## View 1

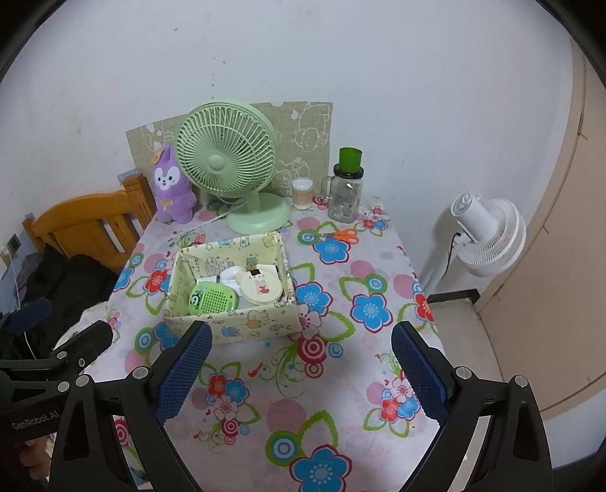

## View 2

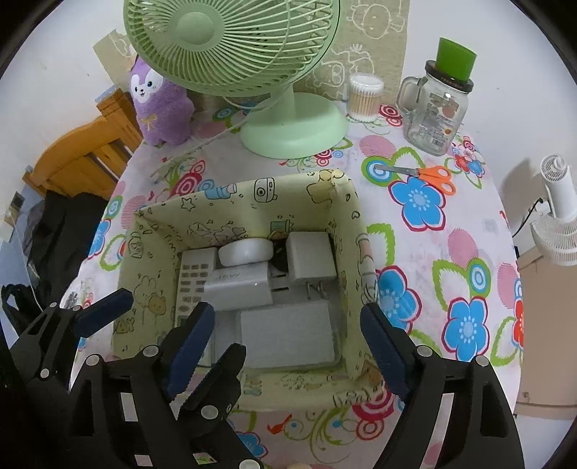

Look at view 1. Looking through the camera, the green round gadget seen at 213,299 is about 36.5 centimeters away.
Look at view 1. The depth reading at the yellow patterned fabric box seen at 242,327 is 32.8 centimeters.
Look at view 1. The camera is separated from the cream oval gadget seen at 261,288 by 38.3 centimeters.
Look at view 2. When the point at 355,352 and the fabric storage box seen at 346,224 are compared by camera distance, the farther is the fabric storage box seen at 346,224.
